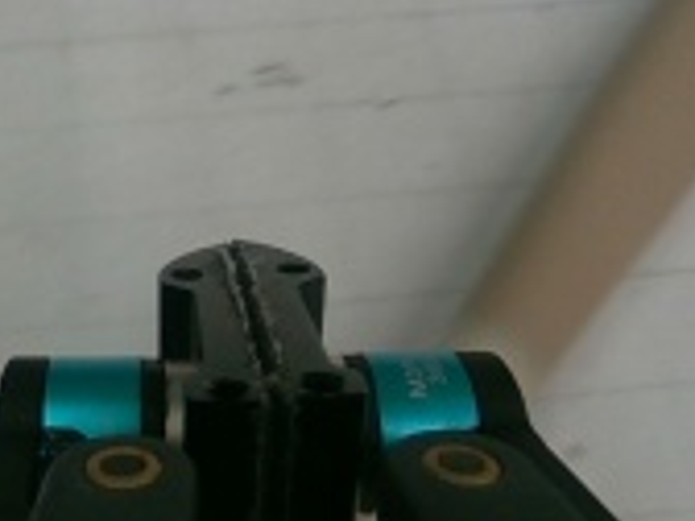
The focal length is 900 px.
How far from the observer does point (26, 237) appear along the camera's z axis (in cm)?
14.9

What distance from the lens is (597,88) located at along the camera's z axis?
7.20 inches

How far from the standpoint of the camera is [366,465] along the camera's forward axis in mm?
77

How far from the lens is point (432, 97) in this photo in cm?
17.6

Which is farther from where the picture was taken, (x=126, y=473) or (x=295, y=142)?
(x=295, y=142)

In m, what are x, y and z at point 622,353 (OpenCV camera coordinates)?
(0.043, 0.015, 0.160)

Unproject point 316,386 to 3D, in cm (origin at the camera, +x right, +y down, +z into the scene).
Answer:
(-0.3, 1.0, 7.5)

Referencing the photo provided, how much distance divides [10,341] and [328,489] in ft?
0.279

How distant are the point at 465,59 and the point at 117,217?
0.240 feet

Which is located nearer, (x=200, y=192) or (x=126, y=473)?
(x=126, y=473)

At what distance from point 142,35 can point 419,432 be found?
0.392 feet

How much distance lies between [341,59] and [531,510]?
12.5 centimetres

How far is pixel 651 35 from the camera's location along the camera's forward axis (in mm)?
189

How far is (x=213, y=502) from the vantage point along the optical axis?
73 millimetres

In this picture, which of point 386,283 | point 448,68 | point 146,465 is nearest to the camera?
point 146,465

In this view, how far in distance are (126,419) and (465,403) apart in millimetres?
28

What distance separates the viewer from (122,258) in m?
0.150

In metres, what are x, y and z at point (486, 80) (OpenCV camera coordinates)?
(0.025, -0.034, 0.180)

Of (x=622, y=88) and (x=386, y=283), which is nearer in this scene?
(x=386, y=283)

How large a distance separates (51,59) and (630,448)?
0.121 m

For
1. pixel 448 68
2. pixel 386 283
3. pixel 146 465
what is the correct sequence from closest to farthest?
pixel 146 465 → pixel 386 283 → pixel 448 68

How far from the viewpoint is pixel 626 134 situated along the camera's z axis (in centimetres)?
17.6

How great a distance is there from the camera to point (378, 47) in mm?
179
